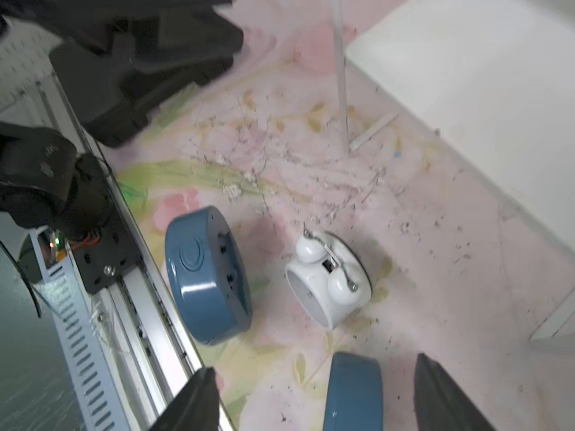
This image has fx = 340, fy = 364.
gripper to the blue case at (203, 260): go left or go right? left
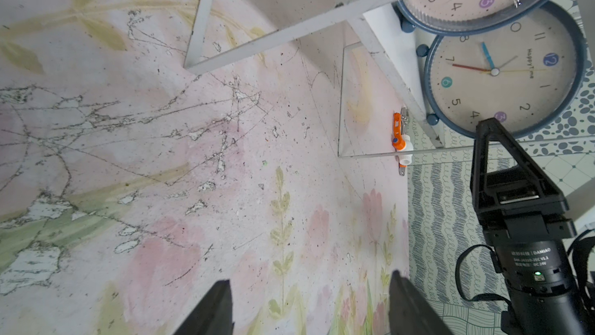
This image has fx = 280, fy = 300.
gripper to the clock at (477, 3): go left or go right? right
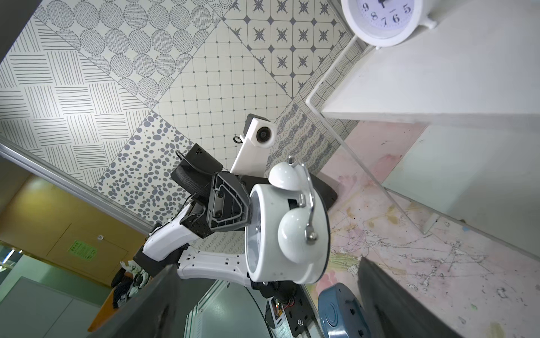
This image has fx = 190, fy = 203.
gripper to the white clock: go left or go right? right
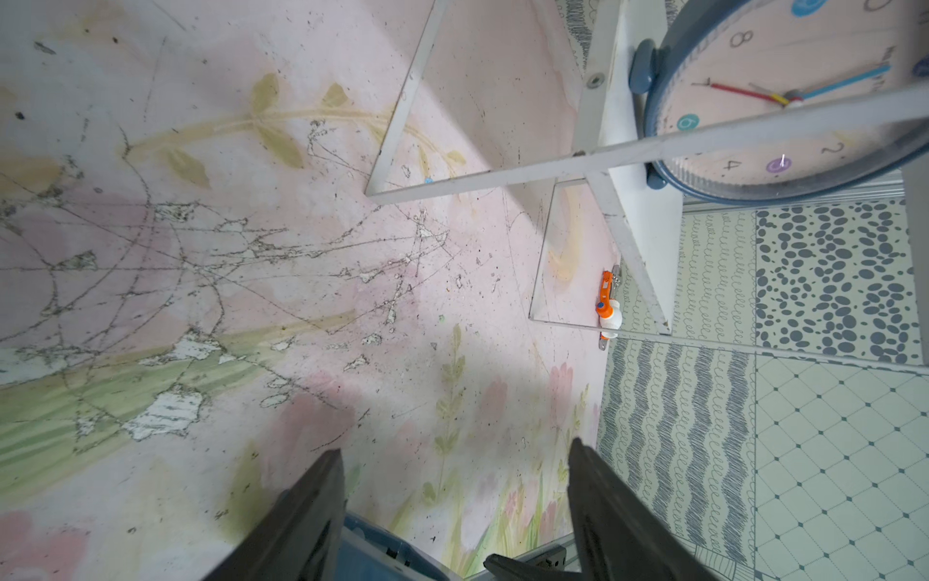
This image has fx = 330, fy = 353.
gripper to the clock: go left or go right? right
